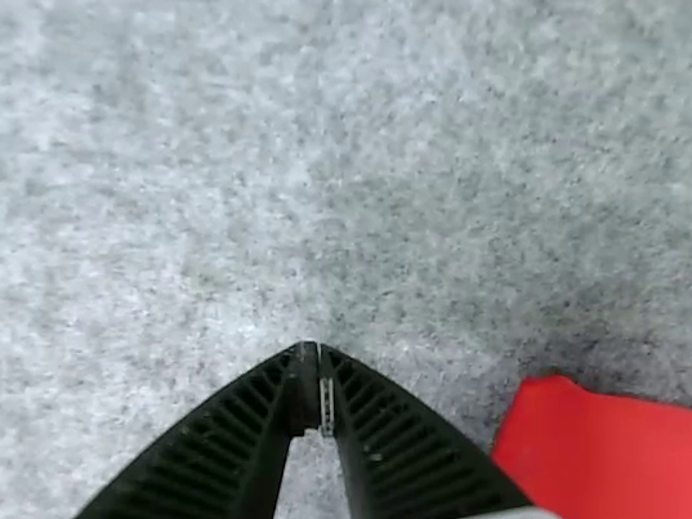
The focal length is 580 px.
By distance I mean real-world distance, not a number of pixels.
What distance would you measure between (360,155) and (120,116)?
44 mm

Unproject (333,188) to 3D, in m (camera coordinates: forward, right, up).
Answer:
(0.112, -0.002, 0.014)

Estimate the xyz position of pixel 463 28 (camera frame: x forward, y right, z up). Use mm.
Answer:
(104, 21, 40)

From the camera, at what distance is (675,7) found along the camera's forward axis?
103 mm

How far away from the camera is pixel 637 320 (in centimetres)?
12.3

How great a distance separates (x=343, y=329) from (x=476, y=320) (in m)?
0.028

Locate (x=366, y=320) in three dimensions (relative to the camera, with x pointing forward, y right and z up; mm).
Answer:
(121, 4, -13)

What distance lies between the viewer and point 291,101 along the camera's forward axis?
0.349 feet

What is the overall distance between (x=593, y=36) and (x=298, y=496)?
0.113m

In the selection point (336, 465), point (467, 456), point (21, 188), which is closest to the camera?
point (467, 456)

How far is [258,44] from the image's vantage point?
0.103m

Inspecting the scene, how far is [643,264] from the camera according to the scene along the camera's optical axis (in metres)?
0.119

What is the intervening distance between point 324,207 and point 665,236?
0.068 m

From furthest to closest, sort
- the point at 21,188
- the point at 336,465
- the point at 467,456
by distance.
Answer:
the point at 336,465
the point at 21,188
the point at 467,456

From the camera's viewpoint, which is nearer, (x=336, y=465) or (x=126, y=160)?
(x=126, y=160)

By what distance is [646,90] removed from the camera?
0.108 metres

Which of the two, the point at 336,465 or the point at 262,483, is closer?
the point at 262,483

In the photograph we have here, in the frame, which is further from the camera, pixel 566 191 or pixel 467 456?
pixel 566 191

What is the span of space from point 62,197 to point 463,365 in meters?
0.087

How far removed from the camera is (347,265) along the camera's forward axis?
0.117m

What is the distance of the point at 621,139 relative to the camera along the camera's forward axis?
11.1cm

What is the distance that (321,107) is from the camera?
4.21 inches
